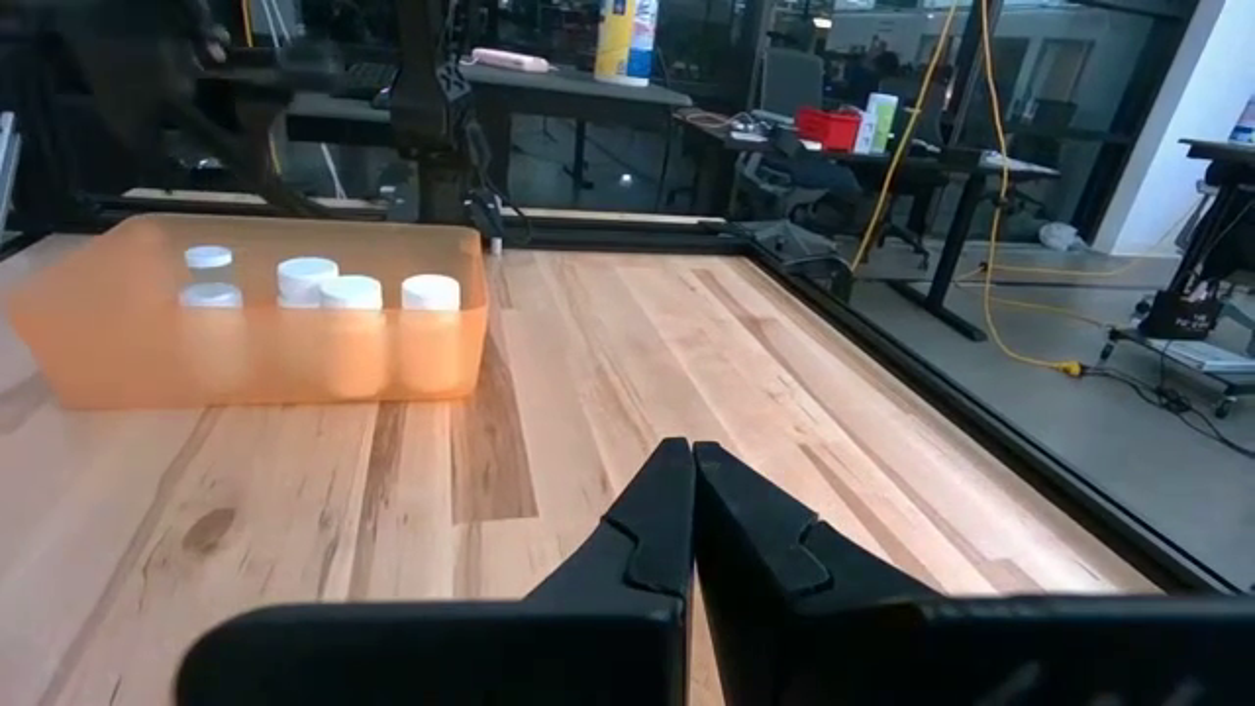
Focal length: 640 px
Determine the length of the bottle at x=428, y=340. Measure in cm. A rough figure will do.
Around 8cm long.
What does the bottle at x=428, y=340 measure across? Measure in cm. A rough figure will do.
Around 4cm across.
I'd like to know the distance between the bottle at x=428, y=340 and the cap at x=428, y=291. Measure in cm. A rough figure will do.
That's roughly 4cm.
